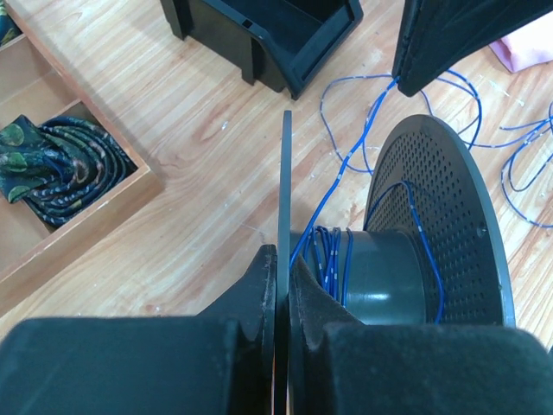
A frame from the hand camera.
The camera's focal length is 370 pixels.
Which of the image's two halves, left or right, should you print if you want the patterned cloth at (58, 162) out of the print?
=> right
Trimming one side off the image so that the patterned cloth at (58, 162) stays in, which side goes, the right or left?
=> right
